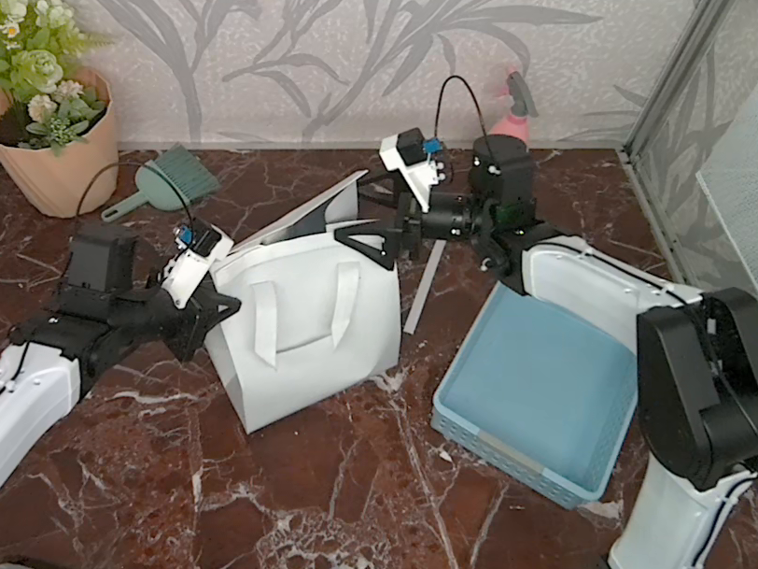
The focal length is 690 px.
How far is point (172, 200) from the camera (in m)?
1.15
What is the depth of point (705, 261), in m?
1.10
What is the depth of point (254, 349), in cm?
80.4
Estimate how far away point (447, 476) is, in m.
0.87
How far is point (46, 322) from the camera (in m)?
0.62
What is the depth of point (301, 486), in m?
0.86
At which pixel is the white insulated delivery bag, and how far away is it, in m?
(315, 317), 0.847 m
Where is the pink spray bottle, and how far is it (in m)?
(516, 126), 1.088 m
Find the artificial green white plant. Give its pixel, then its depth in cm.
(47, 106), 101.2 cm
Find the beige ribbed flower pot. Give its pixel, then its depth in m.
(64, 180), 1.053 m
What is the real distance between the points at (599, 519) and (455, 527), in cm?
17.6
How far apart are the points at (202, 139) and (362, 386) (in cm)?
55.8
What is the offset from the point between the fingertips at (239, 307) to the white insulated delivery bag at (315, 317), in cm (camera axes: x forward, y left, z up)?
2.5, -9.2, -1.5
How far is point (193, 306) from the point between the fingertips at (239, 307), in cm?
9.7
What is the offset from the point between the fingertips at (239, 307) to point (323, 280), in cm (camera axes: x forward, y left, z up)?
0.8, -10.1, 3.2
